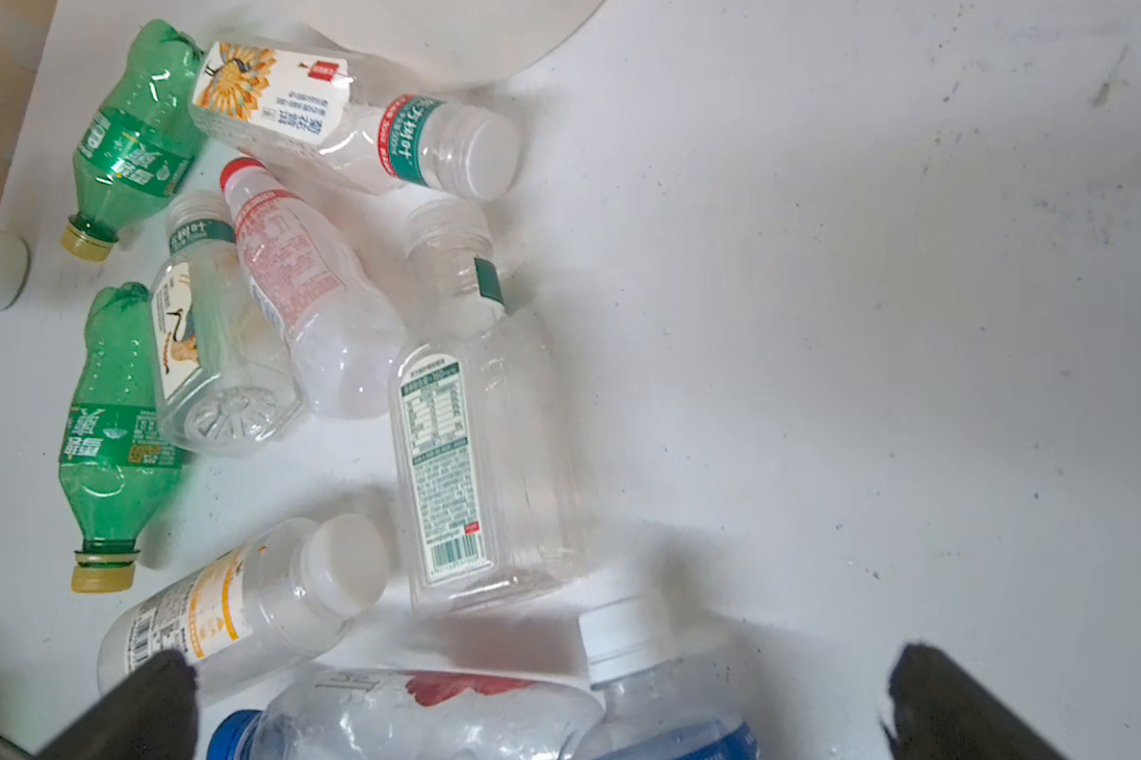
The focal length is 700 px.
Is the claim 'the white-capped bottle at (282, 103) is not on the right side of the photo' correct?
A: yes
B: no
A
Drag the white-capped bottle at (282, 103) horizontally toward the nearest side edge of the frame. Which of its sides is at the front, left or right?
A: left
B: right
A
